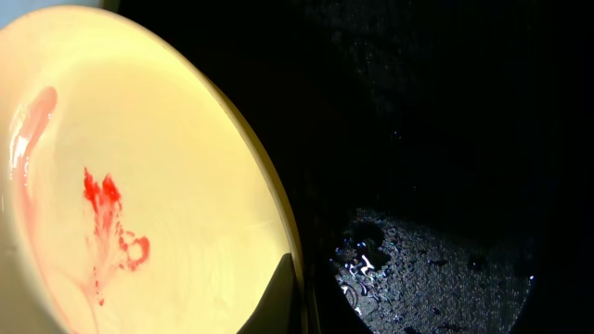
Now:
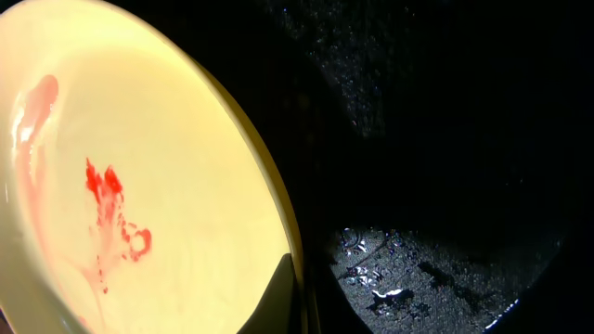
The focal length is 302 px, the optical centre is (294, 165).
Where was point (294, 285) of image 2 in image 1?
on the gripper
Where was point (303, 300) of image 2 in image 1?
on the gripper
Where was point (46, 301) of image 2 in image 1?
out of view
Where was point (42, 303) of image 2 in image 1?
out of view
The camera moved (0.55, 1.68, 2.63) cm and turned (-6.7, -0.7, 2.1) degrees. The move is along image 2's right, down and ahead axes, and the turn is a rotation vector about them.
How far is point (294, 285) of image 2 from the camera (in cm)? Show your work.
Match in image 1: it moves with the camera, so can't triangulate
Depth ≈ 7.2 cm
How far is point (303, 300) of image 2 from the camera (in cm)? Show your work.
Match in image 1: it moves with the camera, so can't triangulate
Depth ≈ 6.7 cm
